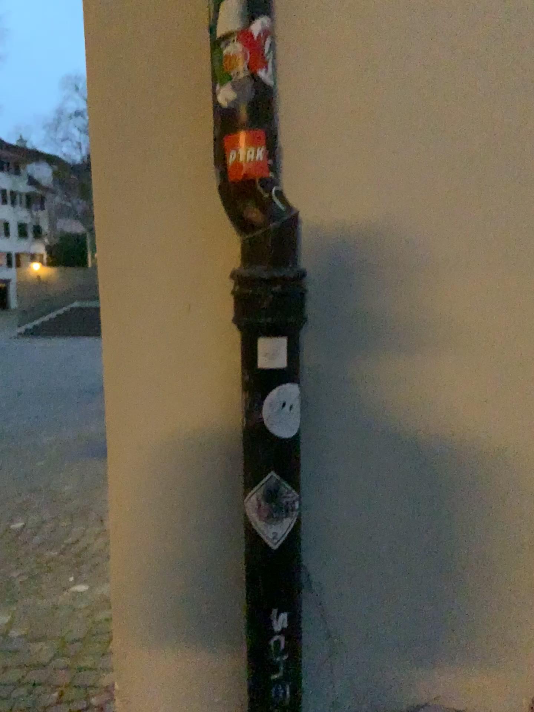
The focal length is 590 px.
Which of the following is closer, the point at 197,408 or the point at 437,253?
the point at 437,253

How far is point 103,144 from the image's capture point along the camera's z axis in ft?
3.47

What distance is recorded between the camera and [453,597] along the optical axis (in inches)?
43.0

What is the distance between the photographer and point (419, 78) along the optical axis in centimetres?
97

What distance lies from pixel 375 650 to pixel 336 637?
0.25ft

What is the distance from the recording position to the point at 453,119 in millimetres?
971

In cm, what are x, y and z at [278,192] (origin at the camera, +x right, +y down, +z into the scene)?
(2, -26, 97)

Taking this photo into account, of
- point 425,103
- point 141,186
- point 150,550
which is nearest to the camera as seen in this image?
point 425,103

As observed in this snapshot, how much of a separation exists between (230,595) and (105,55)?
1.00 metres

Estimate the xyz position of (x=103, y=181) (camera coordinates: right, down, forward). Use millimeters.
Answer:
(-293, -301, 1069)

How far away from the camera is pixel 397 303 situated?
103 cm

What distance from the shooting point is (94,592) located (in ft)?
9.69

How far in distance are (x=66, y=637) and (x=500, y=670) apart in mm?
2087

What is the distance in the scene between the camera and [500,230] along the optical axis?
997mm

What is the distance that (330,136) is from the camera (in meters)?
1.00

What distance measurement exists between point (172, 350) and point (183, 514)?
1.02ft

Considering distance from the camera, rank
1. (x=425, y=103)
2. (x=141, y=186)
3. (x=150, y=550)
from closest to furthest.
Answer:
(x=425, y=103) < (x=141, y=186) < (x=150, y=550)

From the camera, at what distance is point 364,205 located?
1011 millimetres

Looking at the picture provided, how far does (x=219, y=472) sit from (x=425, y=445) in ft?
1.24

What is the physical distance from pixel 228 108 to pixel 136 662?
104 cm

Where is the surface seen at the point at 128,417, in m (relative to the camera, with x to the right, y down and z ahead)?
(-0.26, 0.13, 1.11)

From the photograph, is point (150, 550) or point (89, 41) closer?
point (89, 41)

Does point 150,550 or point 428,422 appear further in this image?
point 150,550
